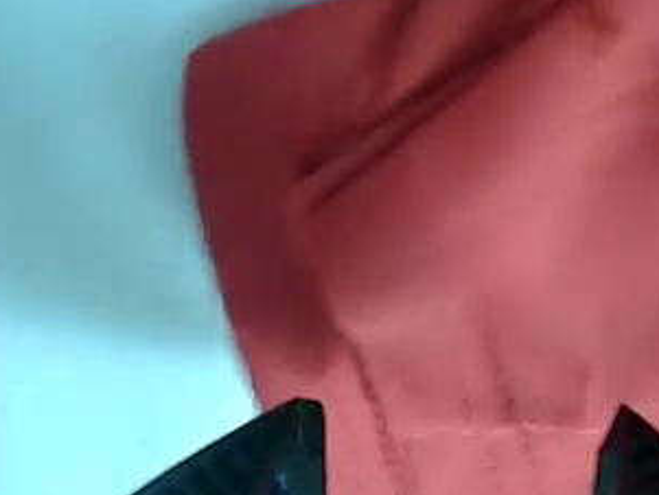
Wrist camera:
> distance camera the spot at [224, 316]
Roughly 14.2 centimeters.
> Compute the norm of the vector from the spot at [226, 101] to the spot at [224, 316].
Roughly 3.2 centimeters.
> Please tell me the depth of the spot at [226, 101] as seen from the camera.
Roughly 12.9 centimeters.
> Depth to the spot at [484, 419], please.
Roughly 14.0 centimeters.
